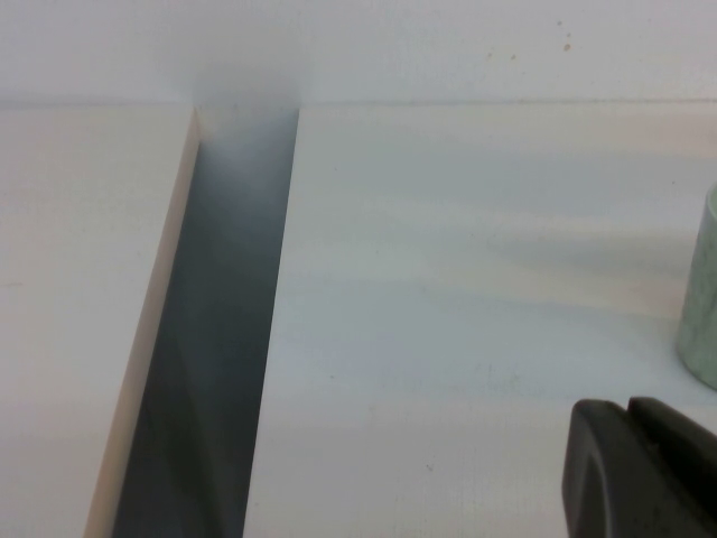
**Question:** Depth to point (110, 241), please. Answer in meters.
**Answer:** 0.487 m

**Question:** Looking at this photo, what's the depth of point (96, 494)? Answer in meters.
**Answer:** 0.326 m

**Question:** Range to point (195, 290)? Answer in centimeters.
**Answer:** 79.8 cm

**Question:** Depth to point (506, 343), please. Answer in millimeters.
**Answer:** 393 mm

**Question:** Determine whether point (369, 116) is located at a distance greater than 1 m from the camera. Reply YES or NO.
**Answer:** NO

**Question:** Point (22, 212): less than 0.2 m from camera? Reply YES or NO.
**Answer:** NO

